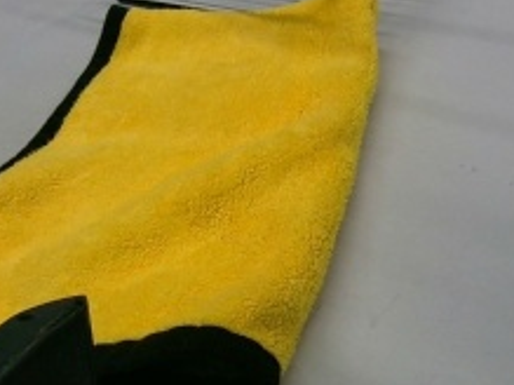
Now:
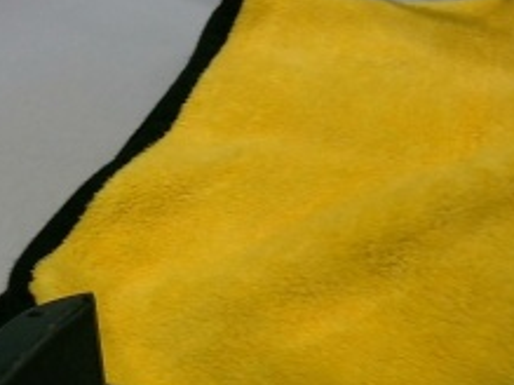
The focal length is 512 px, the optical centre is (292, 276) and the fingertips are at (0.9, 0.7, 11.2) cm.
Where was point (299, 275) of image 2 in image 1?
[129, 232]
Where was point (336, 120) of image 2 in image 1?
[186, 113]
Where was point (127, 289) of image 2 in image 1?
[2, 264]
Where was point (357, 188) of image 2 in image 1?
[195, 163]
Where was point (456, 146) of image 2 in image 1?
[281, 120]
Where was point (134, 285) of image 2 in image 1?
[9, 260]
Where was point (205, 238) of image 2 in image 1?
[69, 217]
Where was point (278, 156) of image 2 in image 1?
[135, 146]
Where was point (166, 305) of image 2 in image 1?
[26, 270]
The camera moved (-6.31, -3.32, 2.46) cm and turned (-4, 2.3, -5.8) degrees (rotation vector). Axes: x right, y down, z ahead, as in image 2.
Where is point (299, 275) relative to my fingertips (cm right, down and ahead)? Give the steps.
Match in image 1: (129, 232)
Lens distortion: small
Without the rotation = (129, 232) rotated by (4, -2.3, 5.8) degrees = (112, 177)
Disparity in x = 112 - 299 = -187 px
Pixels from centre = 112 - 292 = -180 px
Depth = (focal length · move right - pixels from centre · move ahead) / disparity = (512 · (-6.31) - (-180) · 2.46) / (-187) = (-3230.72 - (-442.8)) / (-187) = -2787.92 / (-187) = 14.9 cm
Right of the camera = (x - centre x) · depth / focal length = (299 - 292) · 14.9 / 512 = 0.2 cm
Down from the camera = (y - centre y) · depth / focal length = (275 - 276) · 14.9 / 512 = 0.0 cm
From the fingertips = (right, down, depth) - fingertips = (0.2, 0.0, 14.9) - (0.9, 0.7, 11.2) = (-0.7, -0.7, 3.7) cm
Between the fingers? no
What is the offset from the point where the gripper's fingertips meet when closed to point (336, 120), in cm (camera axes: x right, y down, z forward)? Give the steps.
Match in image 1: (186, 113)
Lens distortion: small
Without the rotation = (186, 113) rotated by (4, -2.3, 5.8) degrees = (181, 60)
Disparity in x = 181 - 336 = -155 px
Pixels from centre = 181 - 292 = -111 px
Depth = (focal length · move right - pixels from centre · move ahead) / disparity = (512 · (-6.31) - (-111) · 2.46) / (-155) = (-3230.72 - (-273.06)) / (-155) = -2957.66 / (-155) = 19.1 cm
Right of the camera = (x - centre x) · depth / focal length = (336 - 292) · 19.1 / 512 = 1.6 cm
Down from the camera = (y - centre y) · depth / focal length = (120 - 276) · 19.1 / 512 = -5.8 cm
From the fingertips = (right, down, depth) - fingertips = (1.6, -5.8, 19.1) - (0.9, 0.7, 11.2) = (0.7, -6.5, 7.9) cm
Between the fingers? no
